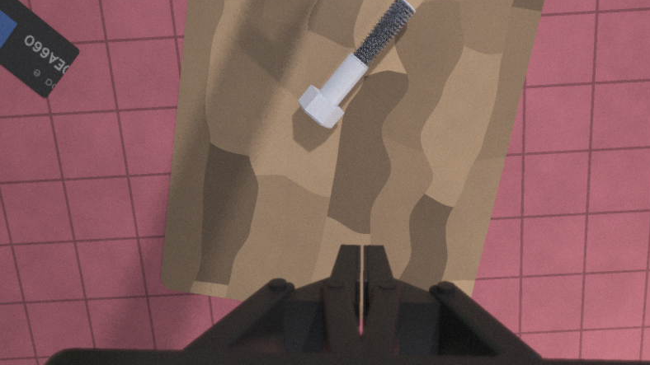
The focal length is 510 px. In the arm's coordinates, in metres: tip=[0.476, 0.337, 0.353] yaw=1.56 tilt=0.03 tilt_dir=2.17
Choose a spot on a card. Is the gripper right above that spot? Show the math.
Card: at (32, 46)
Where the gripper would land: (355, 130)
Offset right in the picture ≈ -0.271 m
Offset up in the picture ≈ 0.070 m
Picture right, in the arm's axes = (cos(yaw), sin(yaw)) = (cos(1.56), sin(1.56)) = (0.011, 1.000)
Picture up, in the arm's axes = (-sin(yaw), cos(yaw)) = (-1.000, 0.011)
Move = offset right × picture right + offset up × picture up = -0.271 × (0.011, 1.000) + 0.070 × (-1.000, 0.011) = (-0.073, -0.270) m
Target = tip + move = (0.476, 0.337) + (-0.073, -0.270) = (0.403, 0.067) m
Distance to move = √((-0.073)² + (-0.270)²) = 0.280 m
Lined up (within 0.02 m)? 0.280 ≥ 0.02, so no
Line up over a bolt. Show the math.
Bolt: at (354, 67)
Where the gripper would land: (355, 130)
Offset right in the picture ≈ -0.001 m
Offset up in the picture ≈ 0.055 m
Picture right, in the arm's axes = (cos(yaw), sin(yaw)) = (cos(1.56), sin(1.56)) = (0.011, 1.000)
Picture up, in the arm's axes = (-sin(yaw), cos(yaw)) = (-1.000, 0.011)
Move = offset right × picture right + offset up × picture up = -0.001 × (0.011, 1.000) + 0.055 × (-1.000, 0.011) = (-0.055, 0.000) m
Target = tip + move = (0.476, 0.337) + (-0.055, 0.000) = (0.421, 0.337) m
Distance to move = √((-0.055)² + 0.000²) = 0.055 m
Already lined up (within 0.02 m)? 0.055 ≥ 0.02, so no
